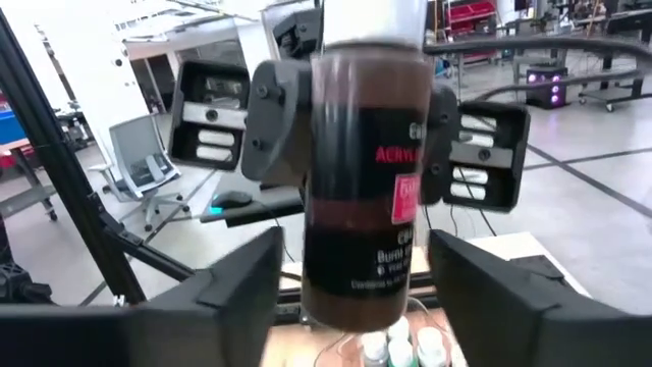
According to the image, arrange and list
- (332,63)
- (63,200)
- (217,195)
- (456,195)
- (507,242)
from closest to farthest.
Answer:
1. (332,63)
2. (456,195)
3. (63,200)
4. (507,242)
5. (217,195)

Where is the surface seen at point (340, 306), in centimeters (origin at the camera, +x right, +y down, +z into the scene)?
(0.4, 3.7, 10.0)

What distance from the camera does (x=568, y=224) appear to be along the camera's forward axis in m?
2.055

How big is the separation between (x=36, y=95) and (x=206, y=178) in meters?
3.797

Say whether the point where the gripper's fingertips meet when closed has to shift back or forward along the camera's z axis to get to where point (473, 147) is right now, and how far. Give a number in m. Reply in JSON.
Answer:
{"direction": "forward", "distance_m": 0.059}

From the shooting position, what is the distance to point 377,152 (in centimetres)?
9.1

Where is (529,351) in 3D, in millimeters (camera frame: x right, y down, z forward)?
(38, 31, 61)

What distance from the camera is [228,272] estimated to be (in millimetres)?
72

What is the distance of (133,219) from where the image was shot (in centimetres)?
330.5

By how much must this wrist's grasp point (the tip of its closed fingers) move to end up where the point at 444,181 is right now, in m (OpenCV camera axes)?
(0.048, -0.020, 0.055)

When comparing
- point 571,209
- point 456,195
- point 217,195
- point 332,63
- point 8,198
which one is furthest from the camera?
point 8,198

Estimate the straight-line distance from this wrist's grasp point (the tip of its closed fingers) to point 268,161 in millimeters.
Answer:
58

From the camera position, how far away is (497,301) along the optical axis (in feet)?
0.229

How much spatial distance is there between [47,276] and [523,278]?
3.429 metres

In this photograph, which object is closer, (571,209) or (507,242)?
(507,242)

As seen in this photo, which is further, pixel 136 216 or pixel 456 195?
pixel 136 216

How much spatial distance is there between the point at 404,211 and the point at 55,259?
11.976 ft

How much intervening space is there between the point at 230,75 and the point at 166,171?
11.775ft

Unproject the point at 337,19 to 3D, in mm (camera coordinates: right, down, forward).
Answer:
(3, -47, 93)

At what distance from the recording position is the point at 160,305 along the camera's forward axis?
0.058 m

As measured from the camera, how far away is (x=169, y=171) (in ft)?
11.213

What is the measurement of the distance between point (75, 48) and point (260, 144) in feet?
13.104

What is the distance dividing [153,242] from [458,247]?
128.81 inches

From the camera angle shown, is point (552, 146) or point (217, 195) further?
point (552, 146)

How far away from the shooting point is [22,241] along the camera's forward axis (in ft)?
10.761

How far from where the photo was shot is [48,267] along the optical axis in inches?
106.66

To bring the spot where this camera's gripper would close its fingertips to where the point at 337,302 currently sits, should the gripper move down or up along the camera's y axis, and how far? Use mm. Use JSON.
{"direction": "down", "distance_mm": 17}
